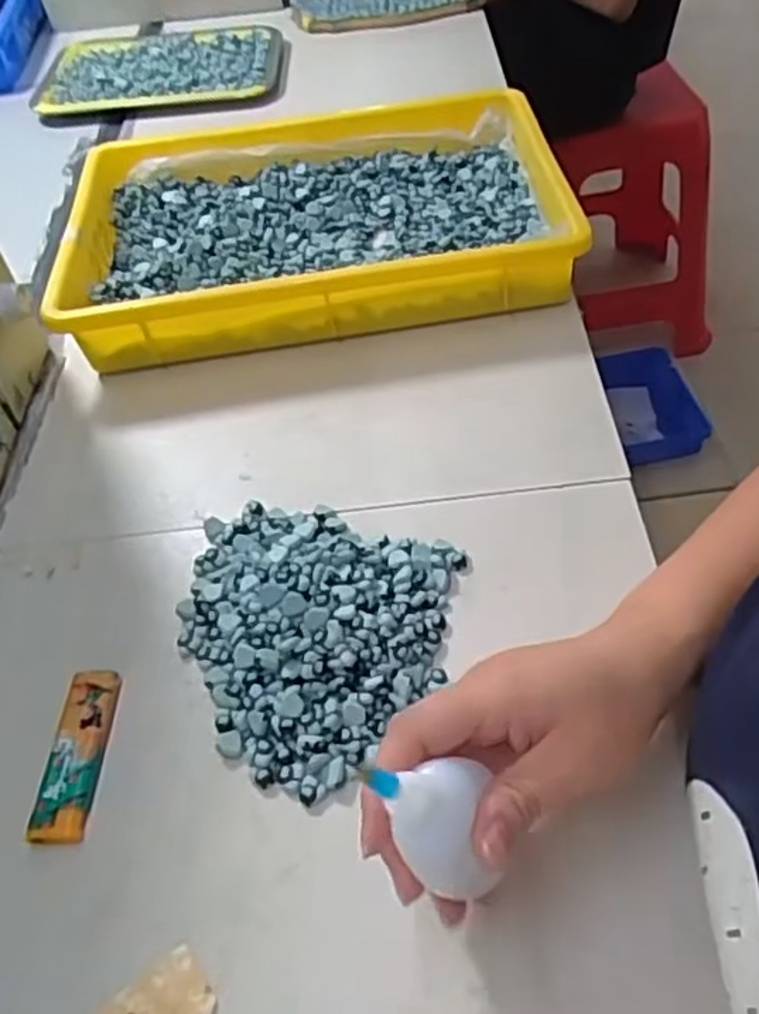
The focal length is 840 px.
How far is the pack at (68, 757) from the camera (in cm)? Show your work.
Edge pixels: (102, 670), (51, 845)
Actual span ≈ 8.5 cm
Apparent span = √((102 − 51)² + (845 − 670)²) = 182 px
Depth = focal length × actual span / apparent span = 840 × 8.5 / 182 = 39.2 cm
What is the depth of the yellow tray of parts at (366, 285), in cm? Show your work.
Edge pixels: (42, 296), (584, 213)
Actual span ≈ 42.5 cm
Apparent span = √((584 − 42)² + (296 − 213)²) = 548 px
Depth = focal length × actual span / apparent span = 840 × 42.5 / 548 = 65.1 cm
